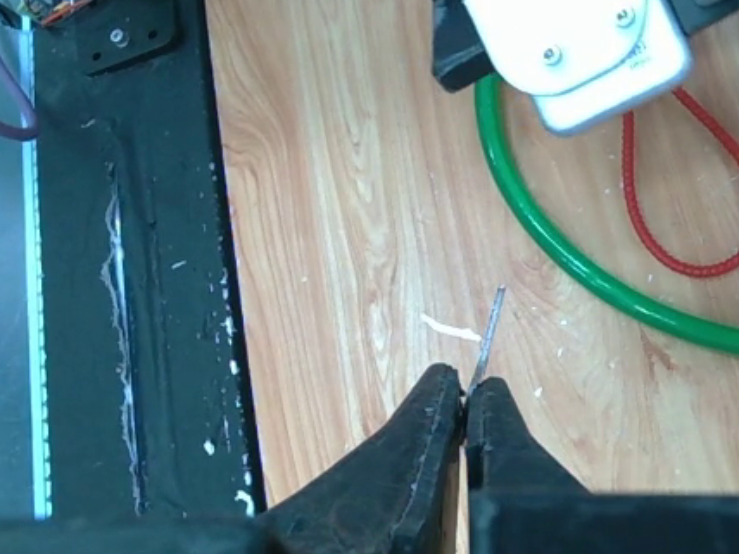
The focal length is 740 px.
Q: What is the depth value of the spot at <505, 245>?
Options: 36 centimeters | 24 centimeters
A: 36 centimeters
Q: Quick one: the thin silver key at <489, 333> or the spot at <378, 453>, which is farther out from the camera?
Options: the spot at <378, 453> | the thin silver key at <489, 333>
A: the thin silver key at <489, 333>
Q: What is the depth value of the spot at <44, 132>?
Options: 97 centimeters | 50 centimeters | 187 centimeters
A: 50 centimeters
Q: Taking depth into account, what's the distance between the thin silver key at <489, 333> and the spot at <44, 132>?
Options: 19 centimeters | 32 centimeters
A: 32 centimeters
